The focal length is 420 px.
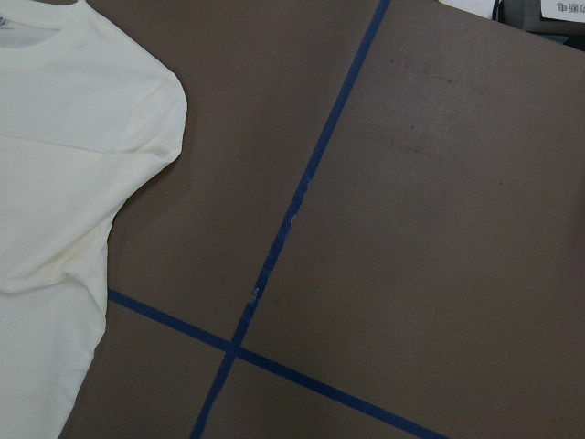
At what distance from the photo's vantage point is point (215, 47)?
43.8 centimetres

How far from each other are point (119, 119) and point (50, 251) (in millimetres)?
145

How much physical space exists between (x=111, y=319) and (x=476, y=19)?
1.533 feet

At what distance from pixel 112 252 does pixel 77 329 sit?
0.257 ft

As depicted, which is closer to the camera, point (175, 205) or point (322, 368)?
point (322, 368)

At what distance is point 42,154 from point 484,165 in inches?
17.33

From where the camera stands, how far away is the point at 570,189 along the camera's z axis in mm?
398

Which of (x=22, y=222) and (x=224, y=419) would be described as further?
(x=22, y=222)

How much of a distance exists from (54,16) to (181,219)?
264mm

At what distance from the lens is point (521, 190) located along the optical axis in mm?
400

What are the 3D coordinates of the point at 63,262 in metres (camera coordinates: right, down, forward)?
(-0.219, 0.042, 0.402)

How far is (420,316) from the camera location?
0.389 meters

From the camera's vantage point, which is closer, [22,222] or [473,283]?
[473,283]

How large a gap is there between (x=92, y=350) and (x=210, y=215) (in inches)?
6.63

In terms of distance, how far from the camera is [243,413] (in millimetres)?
385

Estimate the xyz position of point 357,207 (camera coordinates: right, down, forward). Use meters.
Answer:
(0.062, -0.011, 0.407)

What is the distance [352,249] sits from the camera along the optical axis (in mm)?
401

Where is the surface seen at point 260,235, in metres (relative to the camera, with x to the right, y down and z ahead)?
(-0.032, 0.017, 0.408)

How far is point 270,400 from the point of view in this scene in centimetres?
38.6

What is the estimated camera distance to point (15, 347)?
0.403 meters

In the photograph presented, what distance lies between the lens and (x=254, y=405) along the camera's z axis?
0.386m
